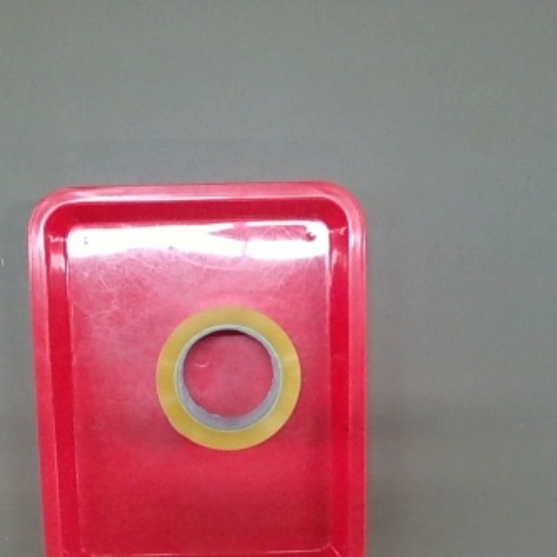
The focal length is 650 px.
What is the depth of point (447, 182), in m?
0.53
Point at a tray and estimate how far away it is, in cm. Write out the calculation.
Position in the image: (72, 544)
Edge pixels: (36, 393), (365, 386)
Size in pixels = √((365 - 36)² + (393 - 386)²) = 329 px
Real size ≈ 26.4 cm
Distance from the camera = focal length × real size / size in pixels = 650 × 26.4 / 329 = 52.2 cm
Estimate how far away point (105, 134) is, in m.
0.52
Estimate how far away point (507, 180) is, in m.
0.53
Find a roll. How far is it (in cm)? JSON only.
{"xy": [229, 381], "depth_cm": 54.5}
